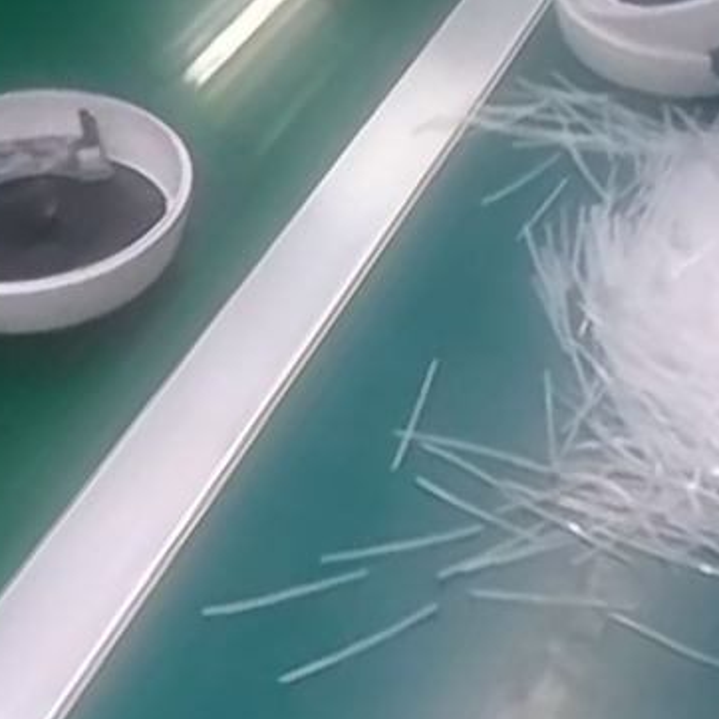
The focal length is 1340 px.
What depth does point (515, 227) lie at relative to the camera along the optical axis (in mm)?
546

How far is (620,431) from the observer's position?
0.470 m

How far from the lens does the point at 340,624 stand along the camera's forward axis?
0.423 metres

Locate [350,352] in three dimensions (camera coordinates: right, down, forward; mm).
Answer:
(-3, -3, 495)

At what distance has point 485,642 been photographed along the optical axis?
0.418 m

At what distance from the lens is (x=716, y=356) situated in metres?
0.484

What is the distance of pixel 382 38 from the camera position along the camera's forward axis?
2.667 ft

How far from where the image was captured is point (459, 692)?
1.336ft

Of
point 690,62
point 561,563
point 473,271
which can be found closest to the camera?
point 561,563

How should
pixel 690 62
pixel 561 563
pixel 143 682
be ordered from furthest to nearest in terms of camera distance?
pixel 690 62 > pixel 561 563 > pixel 143 682

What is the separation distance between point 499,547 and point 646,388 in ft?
0.284

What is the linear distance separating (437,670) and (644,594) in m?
0.072

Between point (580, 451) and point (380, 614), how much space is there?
0.094m

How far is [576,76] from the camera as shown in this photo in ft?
2.014

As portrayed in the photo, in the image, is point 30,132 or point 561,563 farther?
point 30,132

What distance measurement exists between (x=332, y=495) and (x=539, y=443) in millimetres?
75

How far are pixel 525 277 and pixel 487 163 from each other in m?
0.072

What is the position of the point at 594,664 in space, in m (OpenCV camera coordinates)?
(0.073, 0.094, 0.411)

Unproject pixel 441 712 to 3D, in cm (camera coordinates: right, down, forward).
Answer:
(2.5, 10.5, 40.2)

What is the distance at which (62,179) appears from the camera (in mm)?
548

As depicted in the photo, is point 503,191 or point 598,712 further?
point 503,191

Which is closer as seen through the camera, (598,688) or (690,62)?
(598,688)

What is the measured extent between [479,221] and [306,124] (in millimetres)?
374
